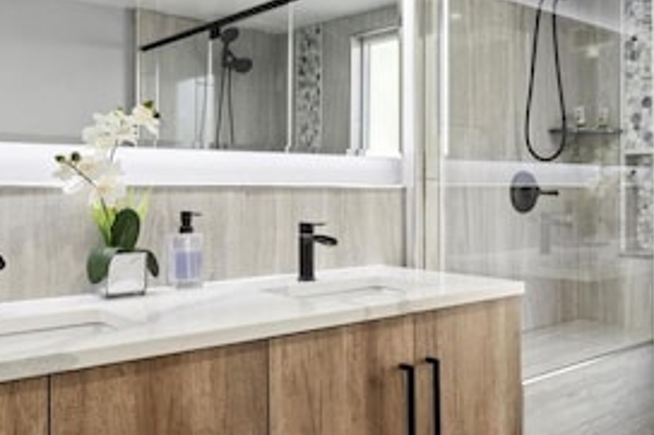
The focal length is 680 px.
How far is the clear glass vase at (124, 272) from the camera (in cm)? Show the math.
Opposite edges: (99, 285), (148, 285)
Real size ≈ 12.2 cm
Size in pixels = 148 − 99 = 49 px
Distance from the camera = focal length × real size ÷ size in pixels = 680 × 12.2 ÷ 49 = 169.3 cm
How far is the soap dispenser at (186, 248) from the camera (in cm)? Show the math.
Opposite edges: (186, 210), (186, 287)
Real size ≈ 20.9 cm
Size in pixels = 287 − 210 = 77 px
Distance from the camera = focal length × real size ÷ size in pixels = 680 × 20.9 ÷ 77 = 184.6 cm
